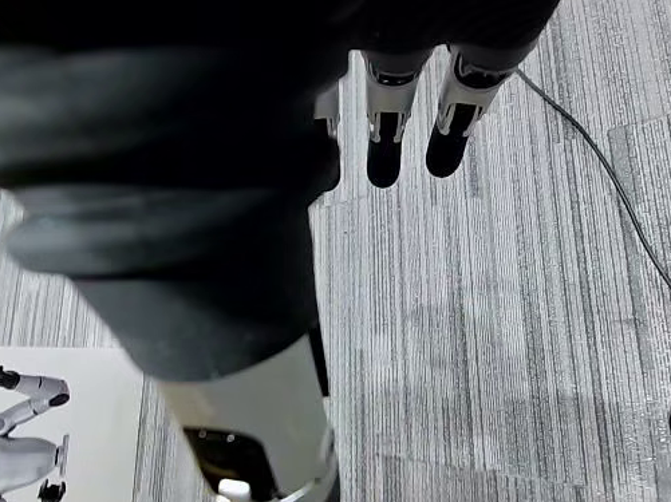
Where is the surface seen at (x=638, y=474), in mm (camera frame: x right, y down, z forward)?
(371, 275, 478)

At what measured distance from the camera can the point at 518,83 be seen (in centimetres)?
63.8

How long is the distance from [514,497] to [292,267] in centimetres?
64.4

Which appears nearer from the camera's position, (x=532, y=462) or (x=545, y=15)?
(x=545, y=15)

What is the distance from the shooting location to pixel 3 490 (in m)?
0.790

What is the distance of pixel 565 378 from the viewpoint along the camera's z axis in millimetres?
537

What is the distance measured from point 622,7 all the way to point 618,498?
0.683 m

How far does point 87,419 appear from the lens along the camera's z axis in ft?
3.050

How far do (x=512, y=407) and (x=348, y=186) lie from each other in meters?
0.467

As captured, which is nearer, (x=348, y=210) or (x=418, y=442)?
(x=418, y=442)

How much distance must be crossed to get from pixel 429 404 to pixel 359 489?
19.3 cm

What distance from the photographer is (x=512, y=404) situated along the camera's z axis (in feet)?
1.859

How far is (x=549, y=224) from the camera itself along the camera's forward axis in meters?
0.580

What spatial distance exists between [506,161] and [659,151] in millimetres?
197

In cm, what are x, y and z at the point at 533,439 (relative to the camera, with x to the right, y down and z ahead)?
(27.2, 26.0, 54.6)

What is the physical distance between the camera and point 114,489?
3.150 ft

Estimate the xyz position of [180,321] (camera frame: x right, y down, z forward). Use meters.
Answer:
(-0.020, 0.009, 0.053)

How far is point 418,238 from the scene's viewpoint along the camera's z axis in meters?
0.687

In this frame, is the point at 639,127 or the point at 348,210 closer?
the point at 639,127

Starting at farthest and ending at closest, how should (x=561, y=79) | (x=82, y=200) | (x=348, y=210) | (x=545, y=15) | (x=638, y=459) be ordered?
1. (x=348, y=210)
2. (x=561, y=79)
3. (x=638, y=459)
4. (x=545, y=15)
5. (x=82, y=200)

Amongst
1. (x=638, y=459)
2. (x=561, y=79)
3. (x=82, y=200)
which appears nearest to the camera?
(x=82, y=200)

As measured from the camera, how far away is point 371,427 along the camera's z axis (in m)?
0.682

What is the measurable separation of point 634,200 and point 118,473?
1166 millimetres
